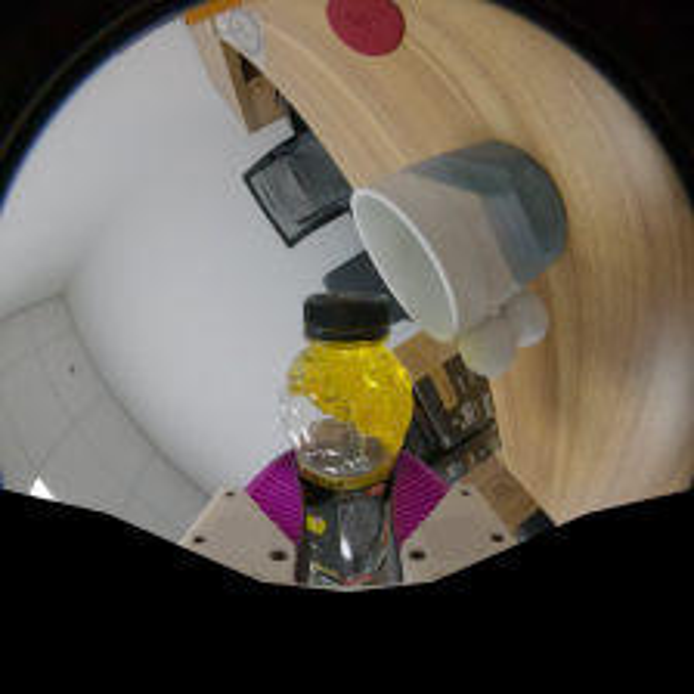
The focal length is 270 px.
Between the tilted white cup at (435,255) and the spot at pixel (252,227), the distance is 147.3 centimetres.
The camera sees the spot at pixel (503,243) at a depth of 8.9 centimetres.
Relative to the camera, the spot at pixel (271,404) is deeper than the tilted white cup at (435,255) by 156.5 centimetres.
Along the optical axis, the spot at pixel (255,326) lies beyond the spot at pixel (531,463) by 118.1 centimetres.
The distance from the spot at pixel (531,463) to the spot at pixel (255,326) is 145.7 centimetres.
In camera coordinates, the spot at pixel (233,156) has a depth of 113.9 centimetres.
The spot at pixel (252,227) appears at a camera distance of 130.8 centimetres.
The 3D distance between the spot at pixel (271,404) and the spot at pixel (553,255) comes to 171.5 centimetres.
